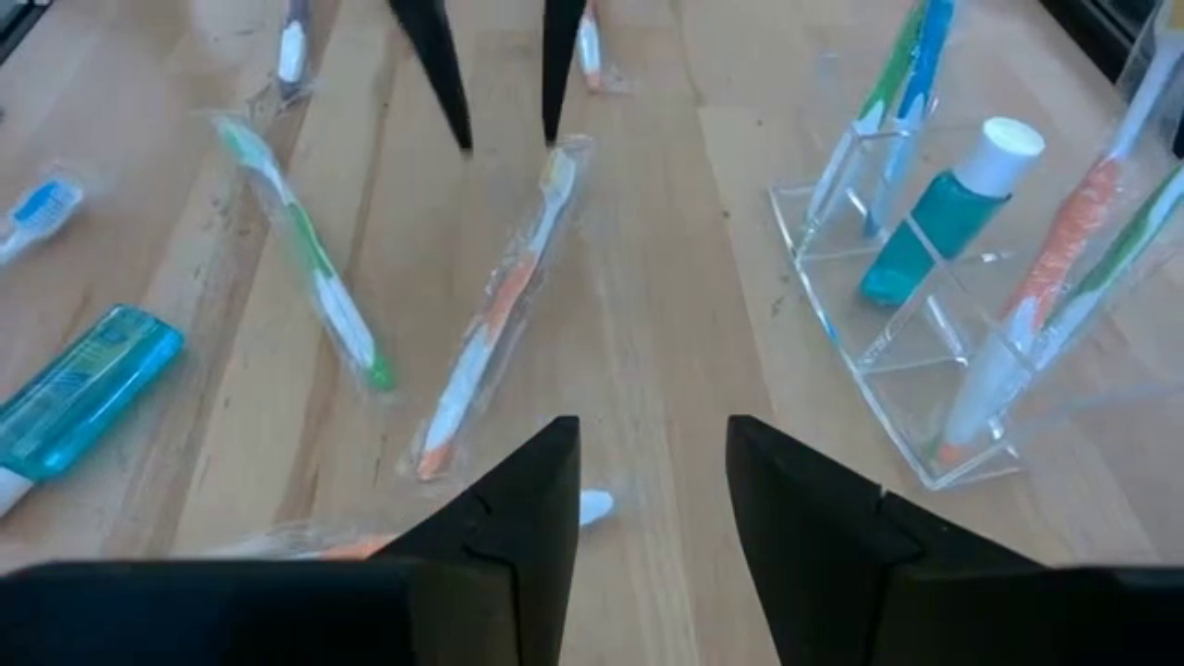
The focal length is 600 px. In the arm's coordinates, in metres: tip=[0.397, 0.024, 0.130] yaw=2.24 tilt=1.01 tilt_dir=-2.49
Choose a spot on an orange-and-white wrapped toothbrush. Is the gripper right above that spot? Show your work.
Orange-and-white wrapped toothbrush: pixel (493, 317)
Spot straight below the gripper: (616, 604)
Offset right in the image ≈ -0.055 m
Offset up in the image ≈ 0.122 m
Image right, in the arm's axes = (cos(yaw), sin(yaw)) = (cos(2.24), sin(2.24)) = (-0.620, 0.784)
Image up, in the arm's axes = (-sin(yaw), cos(yaw)) = (-0.784, -0.620)
Move = offset right × image right + offset up × image up = -0.055 × (-0.620, 0.784) + 0.122 × (-0.784, -0.620) = (-0.062, -0.119) m
New position = tip + move = (0.397, 0.024) + (-0.062, -0.119) = (0.335, -0.095) m
Length of the move = √((-0.062)² + (-0.119)²) = 0.134 m
Lined up (within 0.02 m)? 0.134 ≥ 0.02, so no
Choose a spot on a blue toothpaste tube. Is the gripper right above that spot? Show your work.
Blue toothpaste tube: pixel (944, 211)
Spot straight below the gripper: (616, 604)
Offset right in the image ≈ 0.132 m
Offset up in the image ≈ 0.133 m
Image right, in the arm's axes = (cos(yaw), sin(yaw)) = (cos(2.24), sin(2.24)) = (-0.620, 0.784)
Image up, in the arm's axes = (-sin(yaw), cos(yaw)) = (-0.784, -0.620)
Move = offset right × image right + offset up × image up = 0.132 × (-0.620, 0.784) + 0.133 × (-0.784, -0.620) = (-0.186, 0.021) m
New position = tip + move = (0.397, 0.024) + (-0.186, 0.021) = (0.211, 0.045) m
Length of the move = √((-0.186)² + 0.021²) = 0.187 m
Lined up (within 0.02 m)? 0.187 ≥ 0.02, so no
